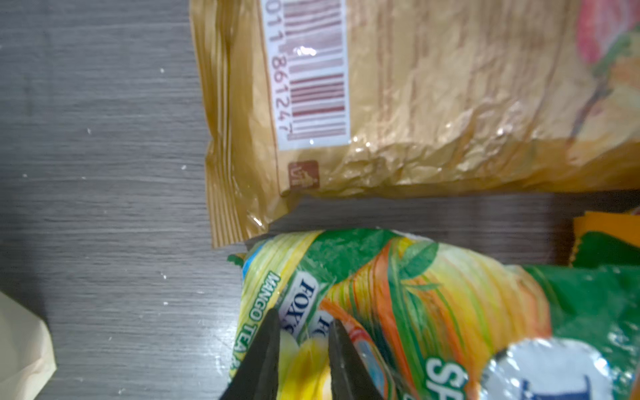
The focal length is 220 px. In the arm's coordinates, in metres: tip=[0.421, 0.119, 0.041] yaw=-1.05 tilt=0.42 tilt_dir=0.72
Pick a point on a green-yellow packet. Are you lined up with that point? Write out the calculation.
Green-yellow packet: pixel (432, 294)
Where the gripper would land: (303, 329)
Gap right in the image ≈ 0.045 m
Gap up in the image ≈ 0.022 m
Image right, in the arm's axes = (cos(yaw), sin(yaw)) = (cos(-1.05), sin(-1.05)) = (0.498, -0.867)
Image up, in the arm's axes = (-sin(yaw), cos(yaw)) = (0.867, 0.498)
Move = gap right × image right + gap up × image up = 0.045 × (0.498, -0.867) + 0.022 × (0.867, 0.498) = (0.041, -0.028) m
Goal = tip + move = (0.421, 0.119) + (0.041, -0.028) = (0.462, 0.091) m
Distance to move = √(0.041² + (-0.028)²) = 0.050 m
Lined up (within 0.02 m)? 0.050 ≥ 0.02, so no
